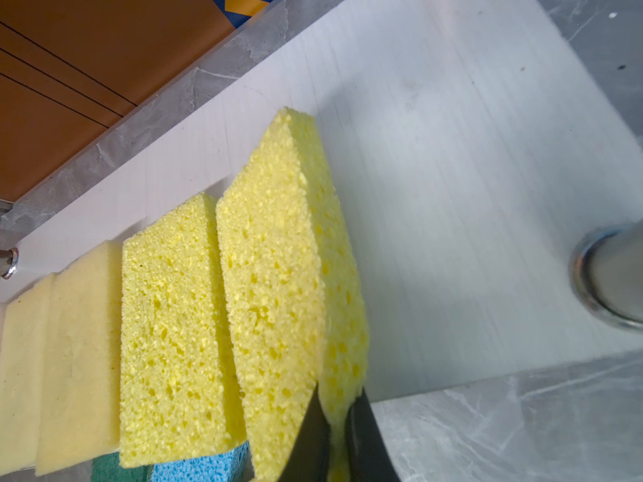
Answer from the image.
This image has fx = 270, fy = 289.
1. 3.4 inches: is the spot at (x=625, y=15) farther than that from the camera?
Yes
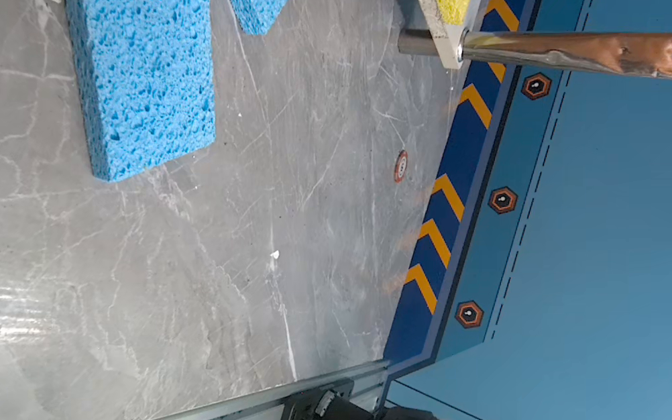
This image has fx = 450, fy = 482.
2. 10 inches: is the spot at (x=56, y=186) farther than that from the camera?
No
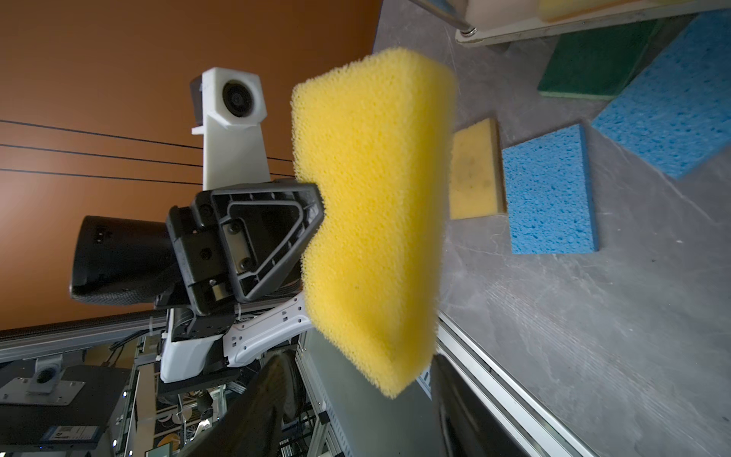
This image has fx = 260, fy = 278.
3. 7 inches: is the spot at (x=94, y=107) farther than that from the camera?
Yes
